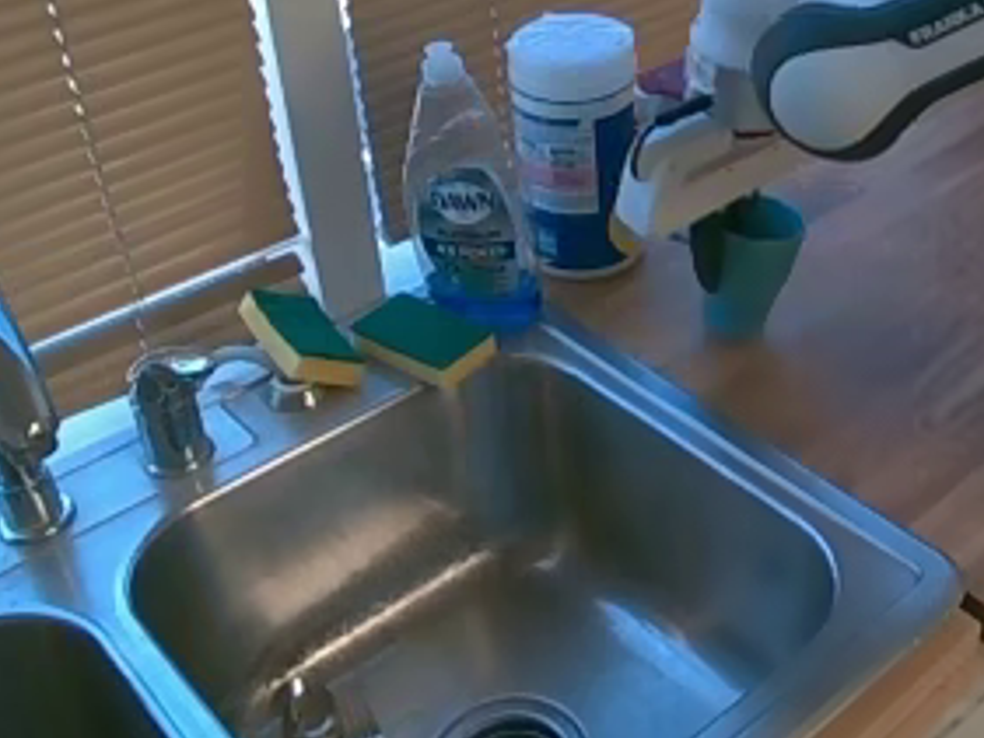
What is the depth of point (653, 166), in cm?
94.1
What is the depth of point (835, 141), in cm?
82.3
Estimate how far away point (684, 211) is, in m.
0.986
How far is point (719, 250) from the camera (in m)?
1.065
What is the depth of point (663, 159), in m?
0.938
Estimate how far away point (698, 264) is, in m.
1.080
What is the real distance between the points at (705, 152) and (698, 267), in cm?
14.5
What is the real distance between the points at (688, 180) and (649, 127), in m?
0.058
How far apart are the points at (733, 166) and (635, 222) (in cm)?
8.6
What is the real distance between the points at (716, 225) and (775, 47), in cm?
24.8
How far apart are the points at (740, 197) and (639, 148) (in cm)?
13.7
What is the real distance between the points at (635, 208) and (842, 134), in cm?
19.5
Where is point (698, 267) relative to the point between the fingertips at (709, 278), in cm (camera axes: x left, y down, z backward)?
0.8, -0.9, 1.5
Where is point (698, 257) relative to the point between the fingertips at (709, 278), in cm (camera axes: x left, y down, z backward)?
0.8, -1.7, 2.3
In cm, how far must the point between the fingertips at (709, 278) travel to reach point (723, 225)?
6.5
